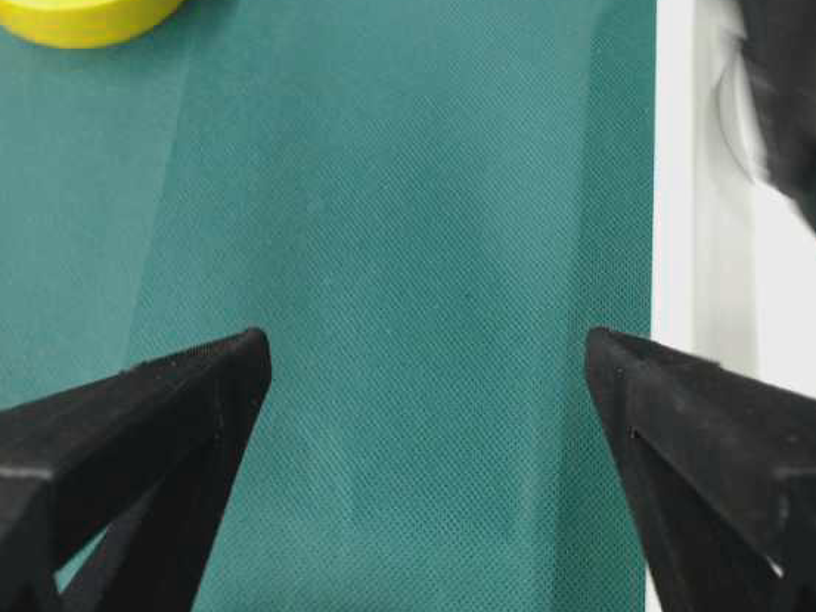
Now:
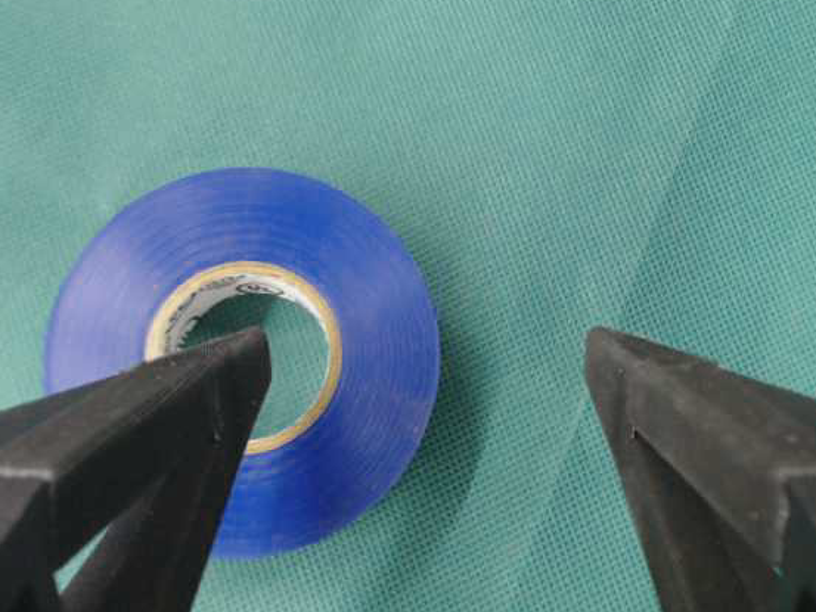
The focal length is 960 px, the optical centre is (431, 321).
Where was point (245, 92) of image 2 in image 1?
out of view
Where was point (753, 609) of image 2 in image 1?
on the gripper
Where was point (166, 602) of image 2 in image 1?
on the gripper
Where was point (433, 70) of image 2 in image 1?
out of view
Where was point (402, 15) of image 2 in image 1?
out of view
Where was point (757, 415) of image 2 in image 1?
on the gripper
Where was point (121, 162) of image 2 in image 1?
out of view
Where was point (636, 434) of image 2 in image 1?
on the gripper
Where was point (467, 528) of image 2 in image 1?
hidden
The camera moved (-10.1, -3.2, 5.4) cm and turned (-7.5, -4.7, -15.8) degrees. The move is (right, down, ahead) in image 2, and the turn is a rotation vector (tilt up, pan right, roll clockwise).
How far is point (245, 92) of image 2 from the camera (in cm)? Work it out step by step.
Match in image 1: out of view, so can't triangulate
Depth by eye ≈ 21.1 cm
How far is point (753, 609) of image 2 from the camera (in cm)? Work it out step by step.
Match in image 1: it moves with the camera, so can't triangulate
Depth by eye ≈ 11.6 cm
